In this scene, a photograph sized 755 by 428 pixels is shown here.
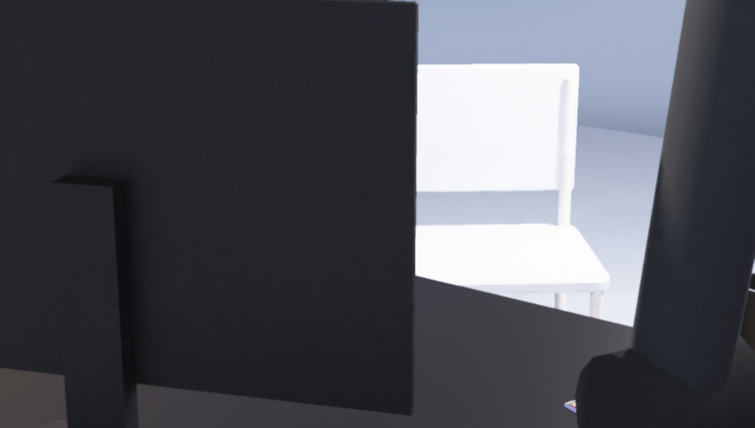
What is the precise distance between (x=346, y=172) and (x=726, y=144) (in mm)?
301

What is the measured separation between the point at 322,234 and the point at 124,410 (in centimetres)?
23.6

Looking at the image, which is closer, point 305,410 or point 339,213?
point 339,213

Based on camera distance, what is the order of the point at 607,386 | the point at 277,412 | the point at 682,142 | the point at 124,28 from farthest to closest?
1. the point at 277,412
2. the point at 124,28
3. the point at 607,386
4. the point at 682,142

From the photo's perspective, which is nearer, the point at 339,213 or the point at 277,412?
the point at 339,213

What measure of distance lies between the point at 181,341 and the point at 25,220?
0.554 ft

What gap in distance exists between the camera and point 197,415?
52.37 inches

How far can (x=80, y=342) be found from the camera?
1.135 meters

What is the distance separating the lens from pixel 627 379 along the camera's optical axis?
38.86 inches

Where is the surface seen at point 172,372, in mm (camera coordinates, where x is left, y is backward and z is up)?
(176, -1150, -135)

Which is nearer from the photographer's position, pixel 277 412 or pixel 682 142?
pixel 682 142

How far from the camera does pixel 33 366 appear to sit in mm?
1186

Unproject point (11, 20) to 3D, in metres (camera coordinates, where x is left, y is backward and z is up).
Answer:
(0.300, -1.100, 0.158)

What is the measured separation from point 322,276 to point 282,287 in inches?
1.44

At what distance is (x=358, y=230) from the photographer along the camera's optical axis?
3.508 ft

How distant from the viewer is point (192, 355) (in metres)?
1.140

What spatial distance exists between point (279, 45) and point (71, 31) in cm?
17.7

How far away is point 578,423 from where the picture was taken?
3.429 ft

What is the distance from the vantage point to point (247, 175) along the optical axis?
108.1cm

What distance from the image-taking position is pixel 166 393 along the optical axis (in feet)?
4.526

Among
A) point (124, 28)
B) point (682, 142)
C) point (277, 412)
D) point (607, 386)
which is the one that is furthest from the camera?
point (277, 412)

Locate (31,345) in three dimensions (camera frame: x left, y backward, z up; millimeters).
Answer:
(304, -1180, -115)

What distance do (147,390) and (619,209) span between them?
12.554 feet
